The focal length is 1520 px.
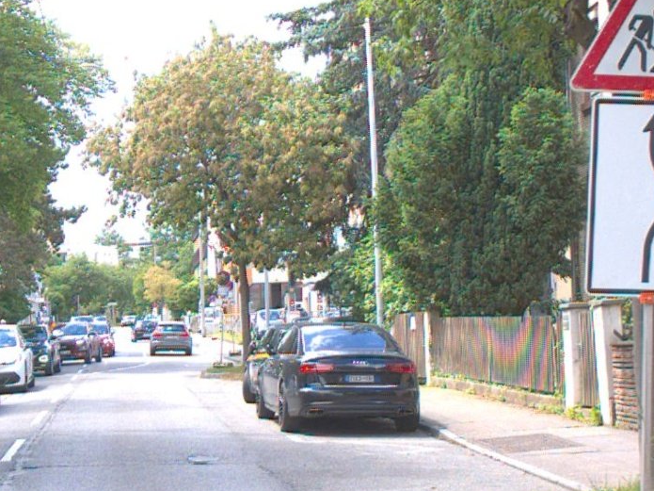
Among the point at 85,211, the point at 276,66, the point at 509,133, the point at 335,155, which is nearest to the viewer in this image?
the point at 509,133

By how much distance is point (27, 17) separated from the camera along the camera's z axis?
171 ft

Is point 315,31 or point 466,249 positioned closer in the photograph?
point 466,249

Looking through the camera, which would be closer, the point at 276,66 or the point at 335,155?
the point at 335,155

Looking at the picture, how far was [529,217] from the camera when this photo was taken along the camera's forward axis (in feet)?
95.0

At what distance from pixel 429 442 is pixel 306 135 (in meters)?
19.3

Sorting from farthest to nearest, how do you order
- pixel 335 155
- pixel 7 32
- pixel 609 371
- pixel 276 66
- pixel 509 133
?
1. pixel 7 32
2. pixel 276 66
3. pixel 335 155
4. pixel 509 133
5. pixel 609 371

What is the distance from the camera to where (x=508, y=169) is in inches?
1143

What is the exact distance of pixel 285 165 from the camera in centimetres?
3787

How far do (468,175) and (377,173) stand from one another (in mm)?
5967

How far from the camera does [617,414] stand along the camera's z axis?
19633 millimetres

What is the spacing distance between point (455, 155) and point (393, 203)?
1.67 m

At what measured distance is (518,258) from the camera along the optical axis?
2919 centimetres

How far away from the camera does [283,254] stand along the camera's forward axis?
1731 inches

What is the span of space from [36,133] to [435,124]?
2702 cm

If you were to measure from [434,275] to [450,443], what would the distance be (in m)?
11.1

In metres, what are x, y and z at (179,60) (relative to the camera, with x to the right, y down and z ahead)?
(-3.86, -4.59, 39.63)

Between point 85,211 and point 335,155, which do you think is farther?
point 85,211

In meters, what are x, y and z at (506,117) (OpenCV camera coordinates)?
(3.38, -2.30, 29.63)

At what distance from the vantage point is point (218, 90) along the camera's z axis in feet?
127

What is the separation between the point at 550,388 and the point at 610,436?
4.13 m

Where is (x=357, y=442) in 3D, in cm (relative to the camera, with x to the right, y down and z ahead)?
(37, 235, 1918)

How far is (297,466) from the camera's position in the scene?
1591cm
